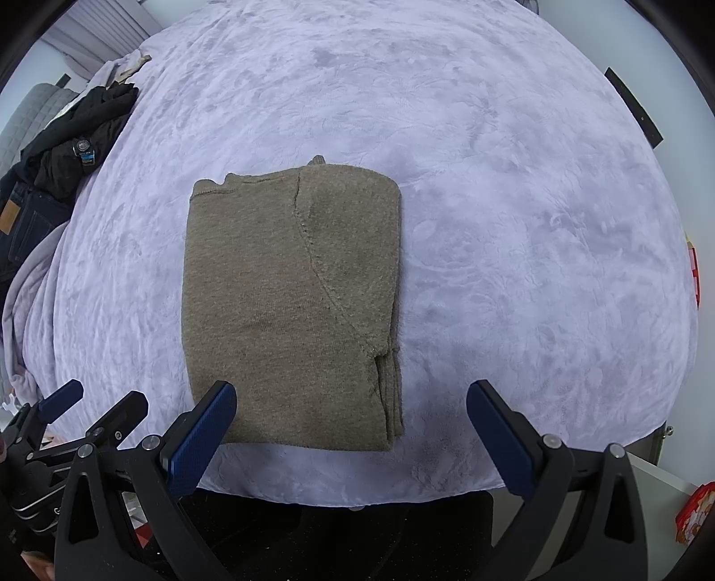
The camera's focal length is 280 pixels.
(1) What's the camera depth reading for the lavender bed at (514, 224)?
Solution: 8.7 inches
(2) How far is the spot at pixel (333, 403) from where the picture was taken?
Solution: 8.8 inches
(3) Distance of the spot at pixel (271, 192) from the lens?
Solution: 10.1 inches
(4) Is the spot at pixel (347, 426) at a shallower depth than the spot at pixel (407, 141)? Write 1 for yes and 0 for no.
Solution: 1
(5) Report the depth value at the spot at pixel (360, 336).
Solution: 8.8 inches
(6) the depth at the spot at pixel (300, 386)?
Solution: 9.1 inches
